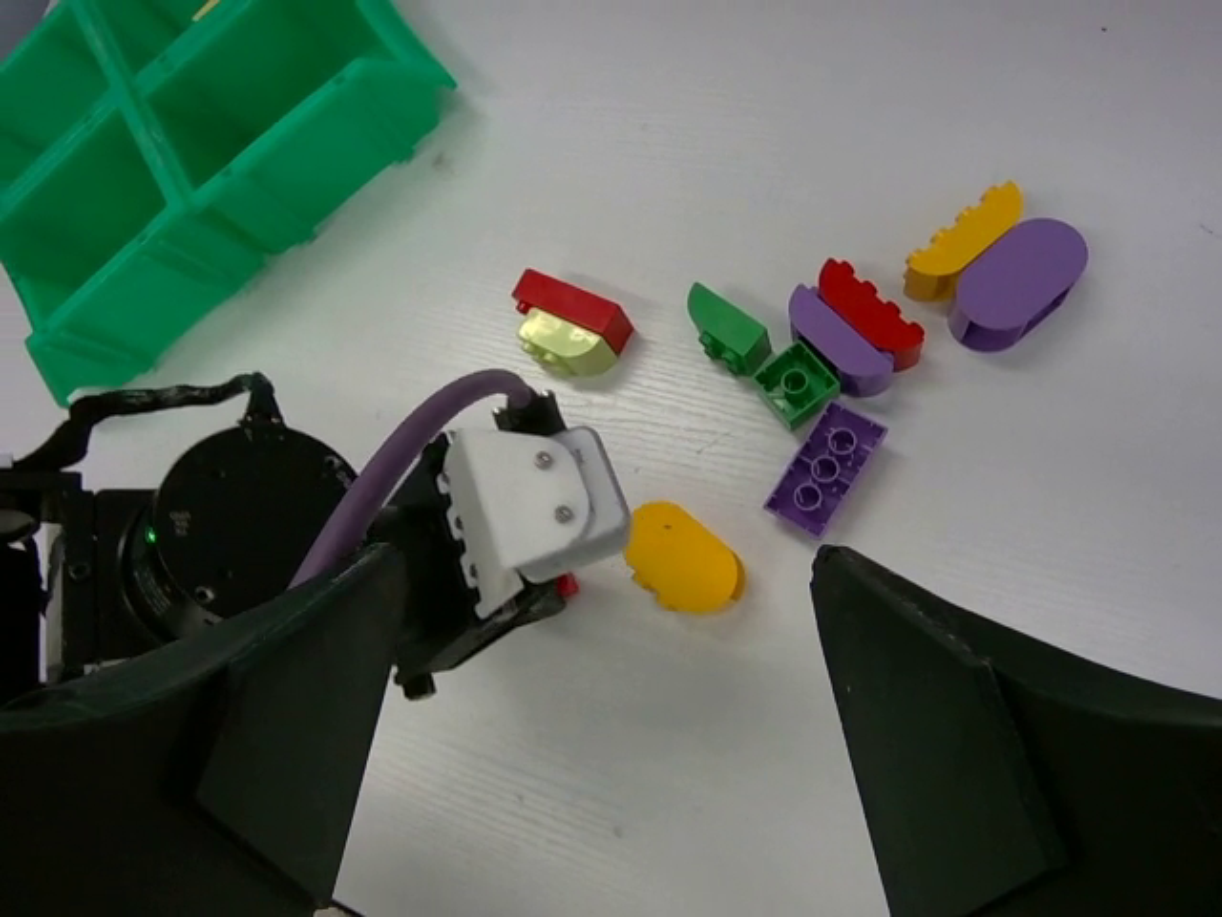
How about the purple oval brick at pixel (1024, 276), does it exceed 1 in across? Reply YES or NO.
YES
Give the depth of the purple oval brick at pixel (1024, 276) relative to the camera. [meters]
around 0.35 m
